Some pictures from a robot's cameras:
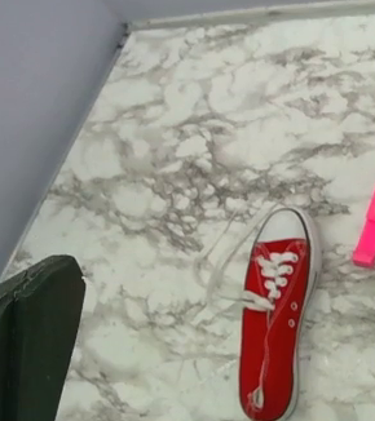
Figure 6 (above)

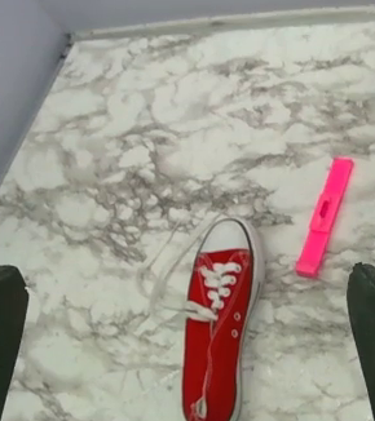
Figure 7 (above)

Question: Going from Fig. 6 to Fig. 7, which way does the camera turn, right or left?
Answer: Right.

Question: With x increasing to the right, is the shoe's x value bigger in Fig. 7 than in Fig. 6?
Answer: No.

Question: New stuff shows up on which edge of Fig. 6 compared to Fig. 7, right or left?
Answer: Left.

